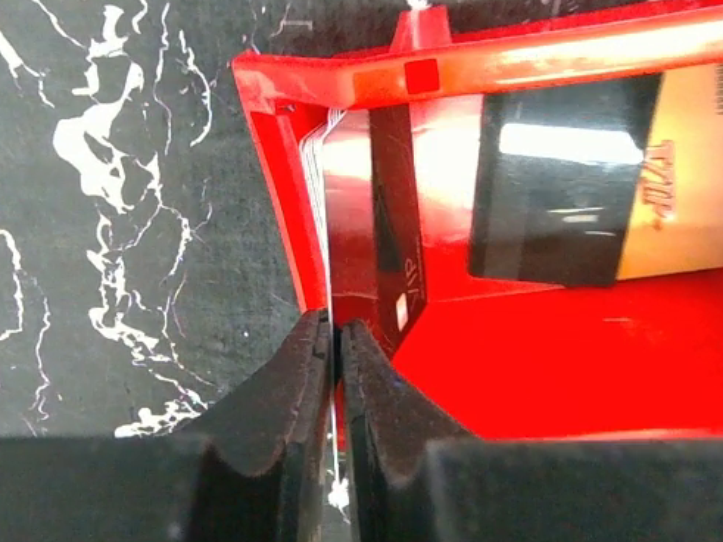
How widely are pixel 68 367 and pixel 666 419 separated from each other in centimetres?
24.5

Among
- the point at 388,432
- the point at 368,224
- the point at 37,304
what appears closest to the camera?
the point at 388,432

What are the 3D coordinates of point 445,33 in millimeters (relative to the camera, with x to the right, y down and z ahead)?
(22, -61, 163)

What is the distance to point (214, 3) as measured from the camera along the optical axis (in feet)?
0.670

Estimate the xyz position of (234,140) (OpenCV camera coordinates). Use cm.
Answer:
(-4.6, -4.7, 22.8)

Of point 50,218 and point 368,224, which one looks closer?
point 368,224

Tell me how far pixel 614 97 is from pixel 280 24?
110mm

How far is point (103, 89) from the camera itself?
0.222 meters

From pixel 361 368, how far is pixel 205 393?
7.85 inches

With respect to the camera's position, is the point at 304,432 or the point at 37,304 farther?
the point at 37,304

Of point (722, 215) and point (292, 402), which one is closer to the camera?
point (292, 402)

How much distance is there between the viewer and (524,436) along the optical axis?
183 mm

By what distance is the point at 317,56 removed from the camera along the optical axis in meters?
0.210

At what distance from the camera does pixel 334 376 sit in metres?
0.135

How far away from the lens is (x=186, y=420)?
0.982ft

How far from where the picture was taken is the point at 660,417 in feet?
0.596

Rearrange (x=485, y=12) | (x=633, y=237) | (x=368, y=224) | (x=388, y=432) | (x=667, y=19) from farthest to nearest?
(x=633, y=237)
(x=485, y=12)
(x=368, y=224)
(x=667, y=19)
(x=388, y=432)

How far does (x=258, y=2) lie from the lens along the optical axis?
20.3cm

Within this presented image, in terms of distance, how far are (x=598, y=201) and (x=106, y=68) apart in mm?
177

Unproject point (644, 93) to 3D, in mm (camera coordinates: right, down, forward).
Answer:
(89, -56, 199)

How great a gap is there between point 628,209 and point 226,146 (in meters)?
0.143

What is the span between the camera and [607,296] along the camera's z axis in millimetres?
232

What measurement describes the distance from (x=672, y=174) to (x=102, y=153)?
0.663 feet
